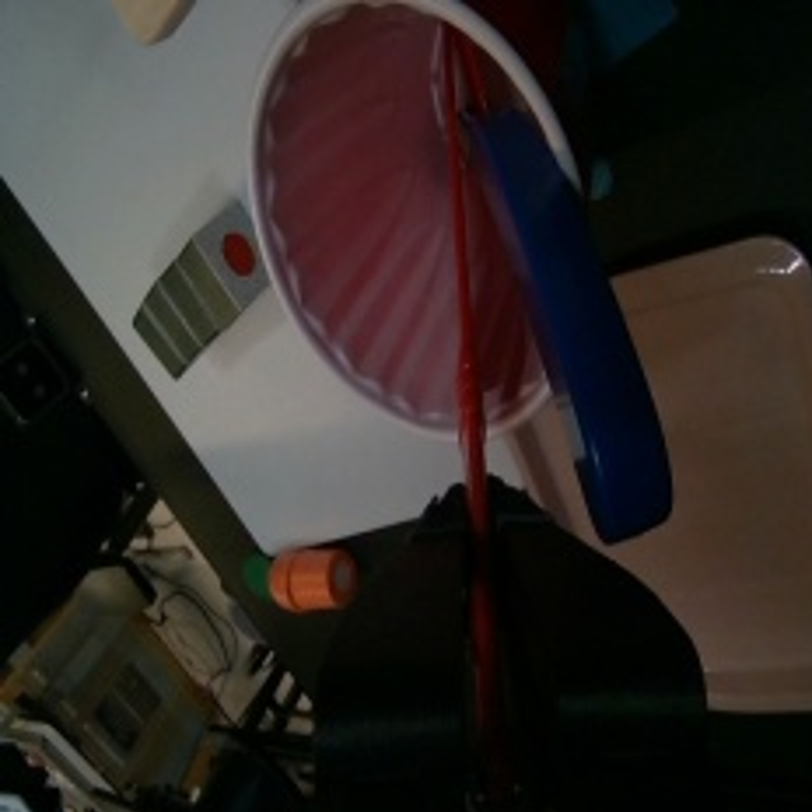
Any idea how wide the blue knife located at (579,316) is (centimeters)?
Probably around 1.6 centimeters.
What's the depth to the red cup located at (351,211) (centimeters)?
It's roughly 19.8 centimeters from the lens.
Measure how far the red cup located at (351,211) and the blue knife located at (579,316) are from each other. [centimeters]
Somewhere around 11.4 centimeters.
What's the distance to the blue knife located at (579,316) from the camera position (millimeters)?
Roughly 112 millimeters.
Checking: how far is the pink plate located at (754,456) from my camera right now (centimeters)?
Its depth is about 25.6 centimeters.
